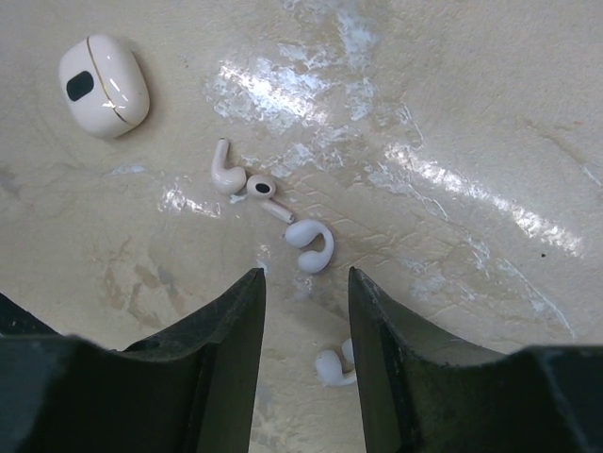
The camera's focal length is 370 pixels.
I need the width of the white charging case.
1. 2 centimetres
2. 1 centimetre
3. 3 centimetres
4. 4 centimetres
4
distance from camera to the white plastic earbud at (304, 230)?
1. 11 centimetres
2. 19 centimetres
2
Estimate how far the white charging case at (104, 87) lies from the white plastic earbud at (304, 230) in the physical scene.
1. 27 centimetres
2. 13 centimetres
2
Depth of the white charging case from the viewer?
1. 36 centimetres
2. 6 centimetres
3. 11 centimetres
4. 20 centimetres
4
